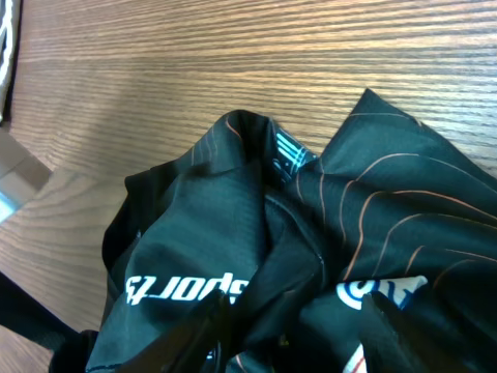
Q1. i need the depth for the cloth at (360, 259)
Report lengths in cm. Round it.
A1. 12

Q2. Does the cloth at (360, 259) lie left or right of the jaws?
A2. right

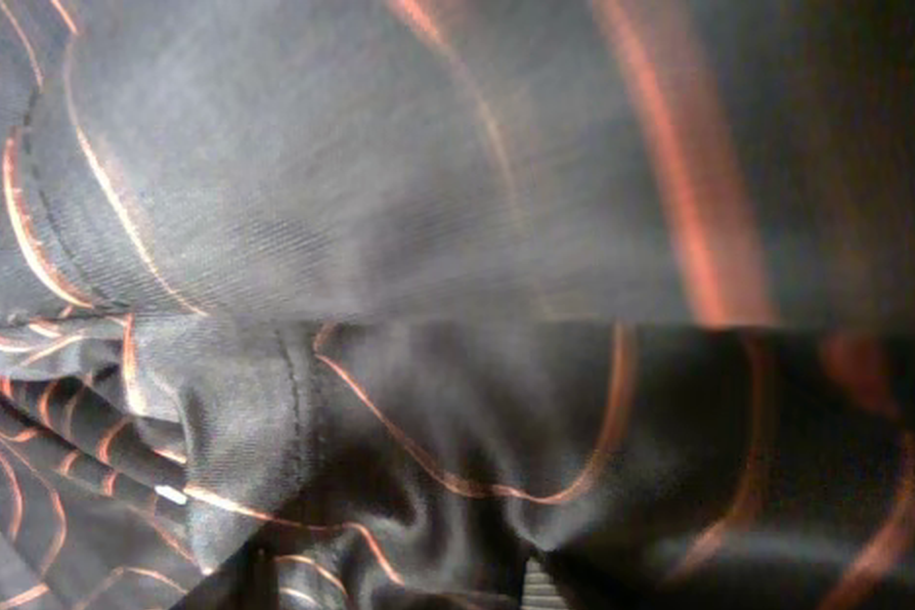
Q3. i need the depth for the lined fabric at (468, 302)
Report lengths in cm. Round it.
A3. 8

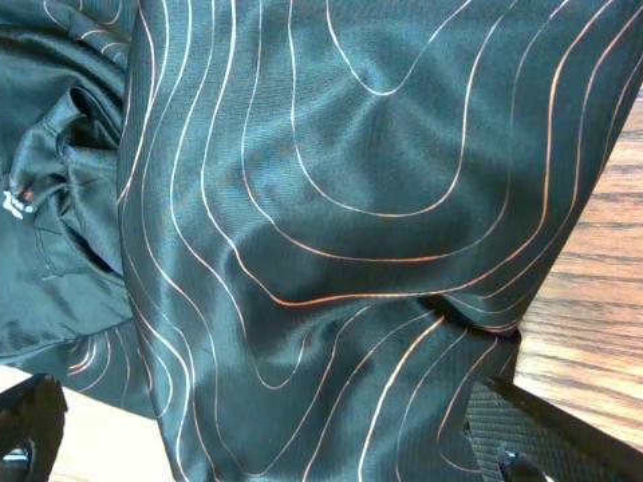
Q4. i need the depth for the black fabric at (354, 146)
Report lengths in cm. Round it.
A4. 13

